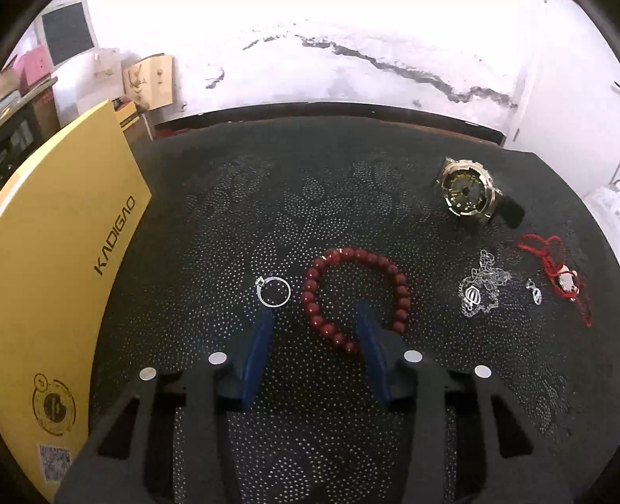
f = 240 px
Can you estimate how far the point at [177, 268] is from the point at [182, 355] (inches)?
2.4 in or so.
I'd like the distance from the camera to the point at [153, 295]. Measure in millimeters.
Maybe 136 mm.
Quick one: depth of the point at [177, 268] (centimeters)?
14.9 cm, roughly.
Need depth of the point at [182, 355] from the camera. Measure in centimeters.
The point at [182, 355] sits about 11.4 cm away.
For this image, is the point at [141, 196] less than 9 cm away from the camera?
No
